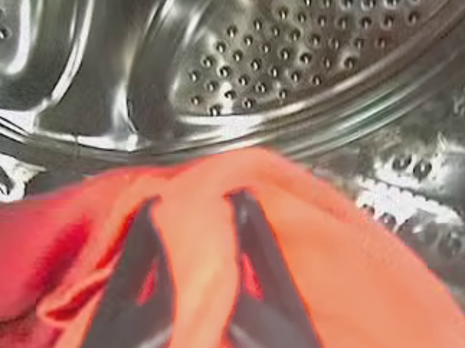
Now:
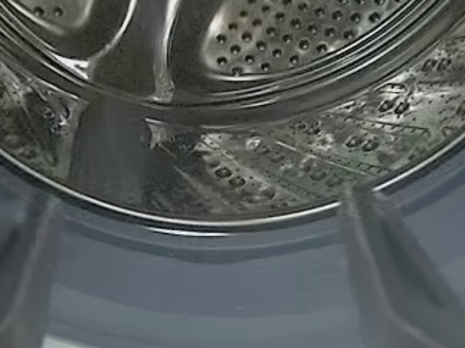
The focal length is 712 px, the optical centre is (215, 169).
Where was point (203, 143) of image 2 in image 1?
hidden
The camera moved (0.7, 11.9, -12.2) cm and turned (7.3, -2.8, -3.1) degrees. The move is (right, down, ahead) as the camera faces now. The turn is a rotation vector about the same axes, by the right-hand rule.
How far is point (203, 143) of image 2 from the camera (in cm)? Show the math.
Match in image 1: hidden, so can't triangulate
Estimated depth: about 66.4 cm
